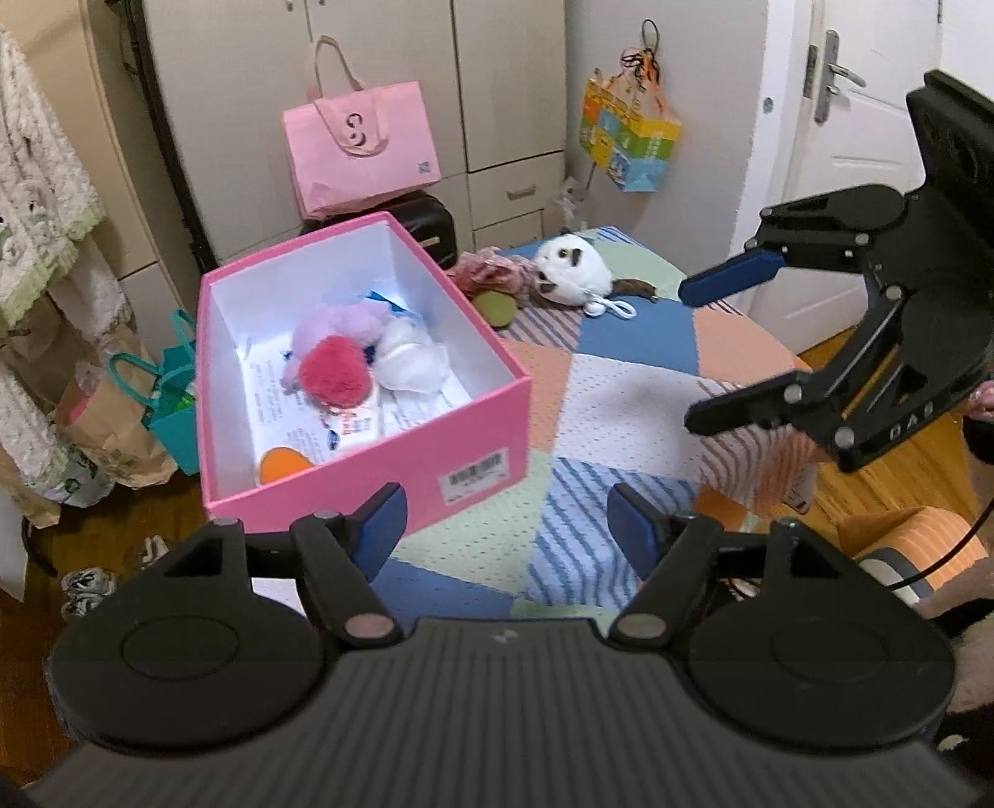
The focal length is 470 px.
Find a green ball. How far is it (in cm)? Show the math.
Location: (496, 308)
Opposite edges: (483, 291), (511, 322)
Span in the image = sqrt((511 - 483)^2 + (322 - 291)^2) = 42 px
Real span: about 4.2 cm
Distance from the camera = focal length * real span / span in the image = 470 * 4.2 / 42 = 47.0 cm
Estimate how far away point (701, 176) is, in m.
0.892
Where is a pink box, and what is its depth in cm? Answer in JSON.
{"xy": [435, 436], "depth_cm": 25.7}
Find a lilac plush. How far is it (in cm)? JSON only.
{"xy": [339, 327], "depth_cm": 38.9}
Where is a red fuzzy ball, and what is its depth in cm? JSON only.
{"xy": [336, 373], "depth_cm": 36.0}
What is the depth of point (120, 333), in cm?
86.9
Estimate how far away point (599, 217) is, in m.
1.318
